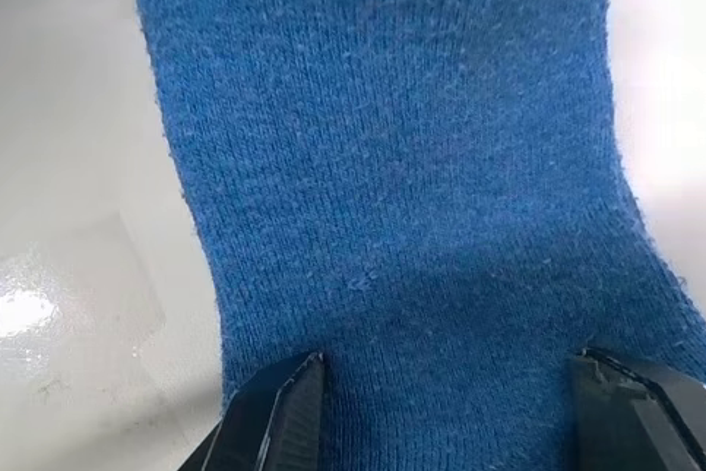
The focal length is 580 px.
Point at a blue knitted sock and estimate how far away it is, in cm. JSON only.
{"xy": [389, 129], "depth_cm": 10.3}
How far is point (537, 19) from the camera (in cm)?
10.2
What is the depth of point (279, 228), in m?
0.101
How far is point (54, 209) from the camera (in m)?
0.115
